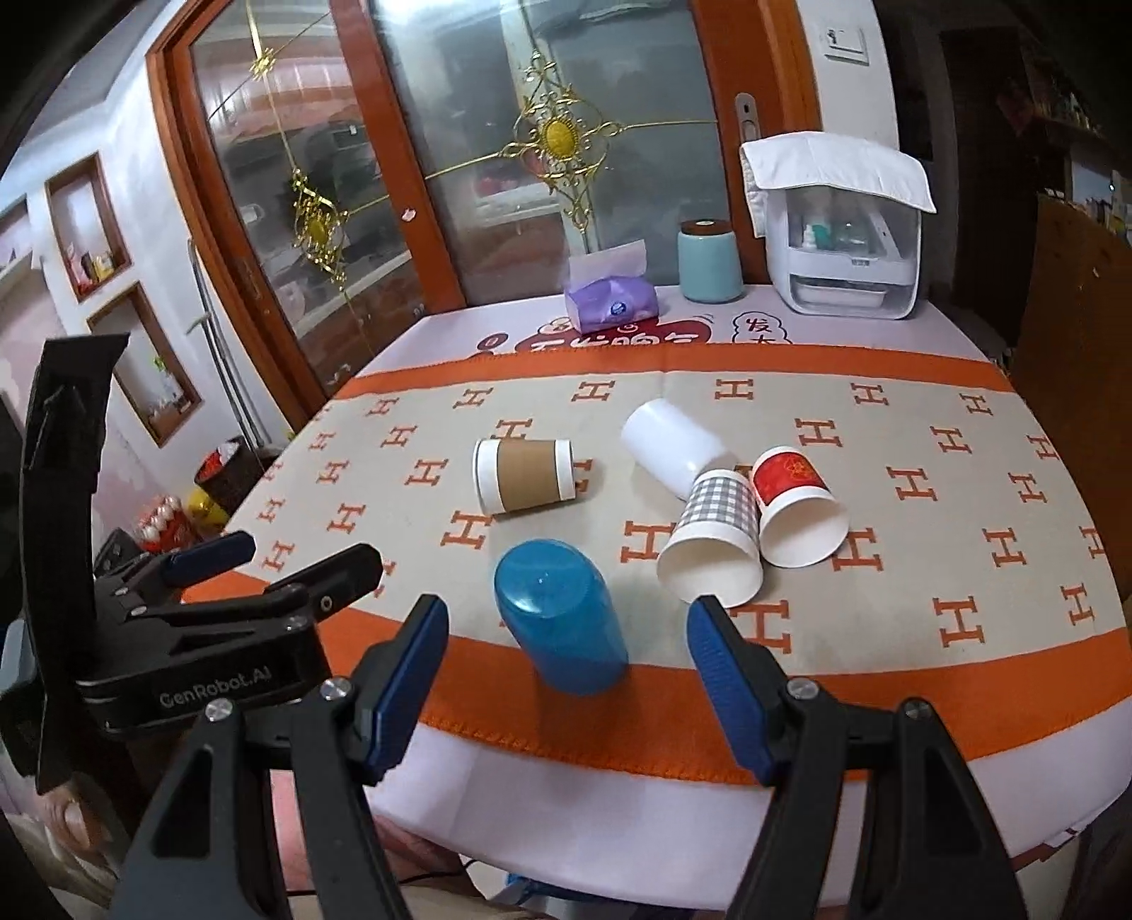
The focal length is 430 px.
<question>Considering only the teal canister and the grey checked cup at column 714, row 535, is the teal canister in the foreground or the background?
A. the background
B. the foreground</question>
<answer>A</answer>
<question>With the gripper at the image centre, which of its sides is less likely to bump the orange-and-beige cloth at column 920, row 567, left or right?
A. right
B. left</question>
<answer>B</answer>
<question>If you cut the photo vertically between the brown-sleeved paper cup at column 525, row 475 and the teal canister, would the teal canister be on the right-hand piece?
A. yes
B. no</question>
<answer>A</answer>
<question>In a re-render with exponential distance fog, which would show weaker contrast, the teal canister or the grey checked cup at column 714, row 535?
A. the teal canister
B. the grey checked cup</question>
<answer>A</answer>
